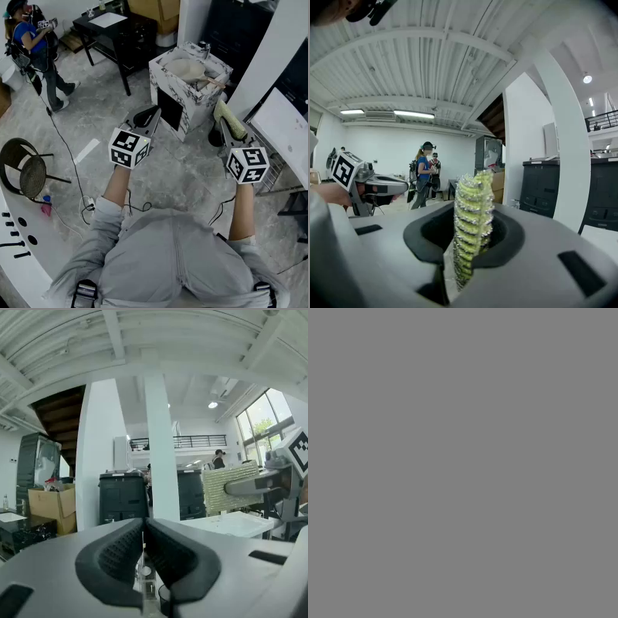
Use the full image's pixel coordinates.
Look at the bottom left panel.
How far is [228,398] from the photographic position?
532.0cm

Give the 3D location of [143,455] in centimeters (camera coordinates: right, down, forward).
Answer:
(-60.5, -48.0, 650.4)

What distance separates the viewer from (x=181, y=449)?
262.78 inches

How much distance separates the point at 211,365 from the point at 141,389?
355.2 centimetres

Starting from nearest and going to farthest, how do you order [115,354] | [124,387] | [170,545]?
[170,545]
[115,354]
[124,387]

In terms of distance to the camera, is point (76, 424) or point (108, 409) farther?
point (108, 409)

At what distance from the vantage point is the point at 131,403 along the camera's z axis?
4.863m

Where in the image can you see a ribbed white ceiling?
(112,336)

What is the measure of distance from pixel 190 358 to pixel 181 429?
5.520 m

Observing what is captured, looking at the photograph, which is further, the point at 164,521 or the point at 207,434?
the point at 207,434

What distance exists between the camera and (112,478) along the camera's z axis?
129.9 centimetres

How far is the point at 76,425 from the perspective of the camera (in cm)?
206.9

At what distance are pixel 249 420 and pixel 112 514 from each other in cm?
798.8

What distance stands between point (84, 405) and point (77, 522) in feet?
5.064

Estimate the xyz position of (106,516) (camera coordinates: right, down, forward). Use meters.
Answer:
(-0.548, 0.618, 1.225)

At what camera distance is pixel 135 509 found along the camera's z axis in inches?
49.93

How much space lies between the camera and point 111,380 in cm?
244.8

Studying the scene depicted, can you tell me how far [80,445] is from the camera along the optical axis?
1260 mm
